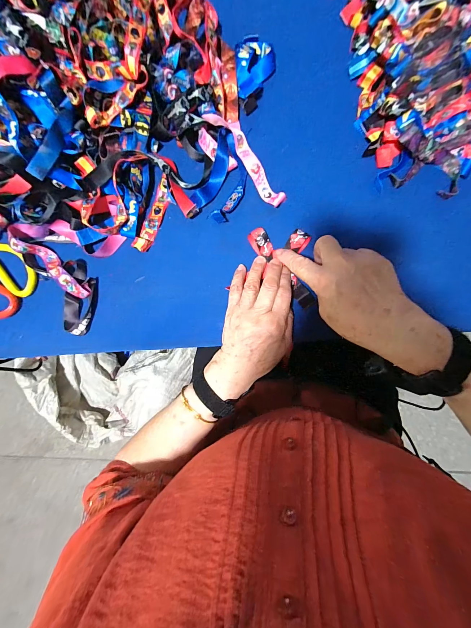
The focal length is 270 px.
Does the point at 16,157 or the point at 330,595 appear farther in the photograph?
the point at 16,157

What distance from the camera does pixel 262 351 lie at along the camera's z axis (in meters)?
0.327

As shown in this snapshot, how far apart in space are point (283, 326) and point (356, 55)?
1.233ft

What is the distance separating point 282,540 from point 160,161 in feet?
1.420

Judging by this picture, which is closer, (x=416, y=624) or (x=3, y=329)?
(x=416, y=624)

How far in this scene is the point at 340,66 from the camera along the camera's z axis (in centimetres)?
36.8

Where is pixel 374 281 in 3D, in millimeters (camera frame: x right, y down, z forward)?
(140, -33, 273)

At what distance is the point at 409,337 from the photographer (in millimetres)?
251

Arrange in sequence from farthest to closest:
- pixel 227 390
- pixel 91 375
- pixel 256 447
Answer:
1. pixel 91 375
2. pixel 227 390
3. pixel 256 447

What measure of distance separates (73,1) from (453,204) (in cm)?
56.1

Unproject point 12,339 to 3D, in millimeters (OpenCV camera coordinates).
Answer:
(-342, 39, 415)

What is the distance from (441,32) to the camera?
1.079ft

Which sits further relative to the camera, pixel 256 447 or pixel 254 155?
pixel 254 155

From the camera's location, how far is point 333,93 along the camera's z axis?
1.218 ft

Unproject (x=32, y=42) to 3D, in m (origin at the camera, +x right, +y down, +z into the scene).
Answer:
(-0.260, -0.349, 0.347)

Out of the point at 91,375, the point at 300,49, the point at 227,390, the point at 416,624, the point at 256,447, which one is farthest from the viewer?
the point at 91,375

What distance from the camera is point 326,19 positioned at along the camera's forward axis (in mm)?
374

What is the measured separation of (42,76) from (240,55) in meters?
0.253

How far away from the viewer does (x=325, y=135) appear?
373mm

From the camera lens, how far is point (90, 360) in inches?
32.98

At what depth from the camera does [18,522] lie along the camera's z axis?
118.0 cm

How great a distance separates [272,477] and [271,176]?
36.7 centimetres

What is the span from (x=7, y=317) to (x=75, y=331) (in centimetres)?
11.7
